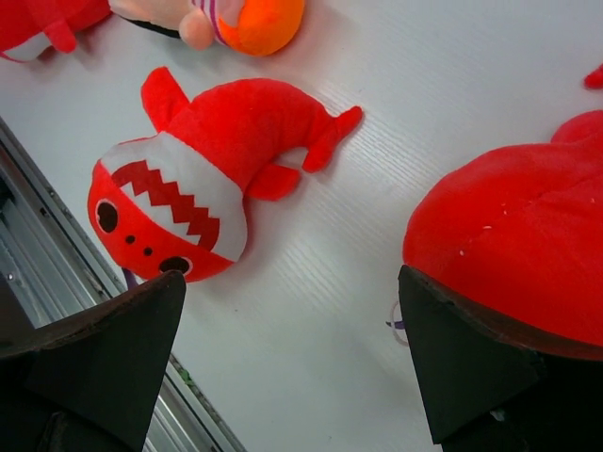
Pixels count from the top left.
Are my finger tips less than 10 centimetres off from the red fish at 168,192?
no
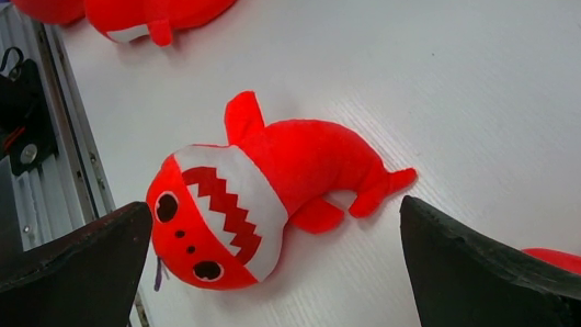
Are my finger tips less than 7.2 centimetres off from the red fish at 223,202?
no
